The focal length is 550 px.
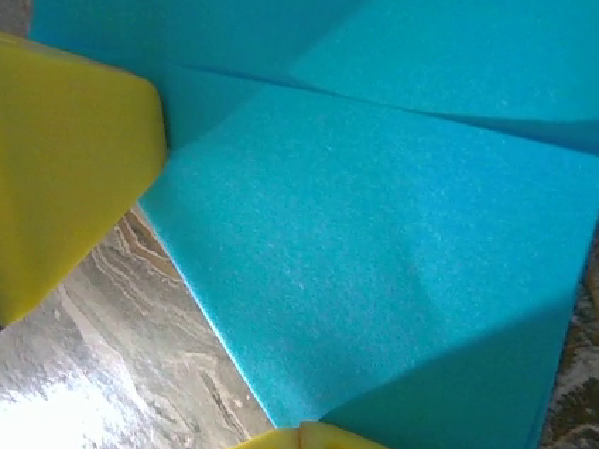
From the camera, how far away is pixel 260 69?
81 millimetres

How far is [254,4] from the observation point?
0.079 m

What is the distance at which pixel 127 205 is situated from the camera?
85 millimetres

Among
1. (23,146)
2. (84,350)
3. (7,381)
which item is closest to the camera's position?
(23,146)

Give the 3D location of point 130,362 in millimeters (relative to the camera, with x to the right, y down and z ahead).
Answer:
(-36, 30, 117)

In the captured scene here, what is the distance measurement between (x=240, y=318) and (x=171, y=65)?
0.043 meters

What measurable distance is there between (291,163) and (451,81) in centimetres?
2.6

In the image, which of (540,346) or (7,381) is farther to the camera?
(7,381)

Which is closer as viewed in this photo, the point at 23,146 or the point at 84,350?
the point at 23,146

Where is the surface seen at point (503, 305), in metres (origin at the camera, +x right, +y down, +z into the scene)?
(0.026, 0.010, 0.070)

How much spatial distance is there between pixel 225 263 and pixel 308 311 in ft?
0.056

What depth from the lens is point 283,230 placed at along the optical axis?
8.5 cm

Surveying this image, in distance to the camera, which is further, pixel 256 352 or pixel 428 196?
pixel 256 352

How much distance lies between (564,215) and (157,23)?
6.7cm

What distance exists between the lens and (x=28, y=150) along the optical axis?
6.6cm

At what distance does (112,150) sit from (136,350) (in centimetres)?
5.1

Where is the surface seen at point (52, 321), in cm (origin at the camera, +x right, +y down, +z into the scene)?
(-5.8, 2.3, 12.9)

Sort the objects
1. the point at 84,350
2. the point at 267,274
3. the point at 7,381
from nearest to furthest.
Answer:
the point at 267,274 → the point at 84,350 → the point at 7,381

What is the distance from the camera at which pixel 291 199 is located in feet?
0.272

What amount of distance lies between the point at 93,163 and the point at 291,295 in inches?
1.39

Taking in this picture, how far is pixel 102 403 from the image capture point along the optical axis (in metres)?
0.126

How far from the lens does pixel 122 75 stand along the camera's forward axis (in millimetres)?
81

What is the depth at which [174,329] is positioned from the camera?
4.19 inches
